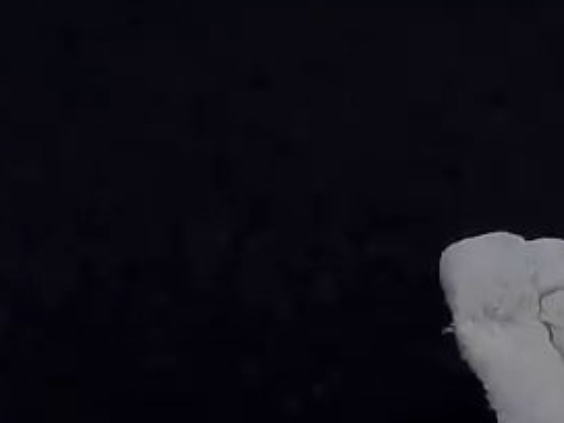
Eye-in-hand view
- point (274, 193) camera distance: 20 centimetres
- point (239, 32) camera distance: 22 centimetres
- point (110, 175) camera distance: 19 centimetres
- point (370, 187) camera distance: 20 centimetres
- point (121, 264) camera distance: 18 centimetres
- point (378, 59) camera distance: 22 centimetres
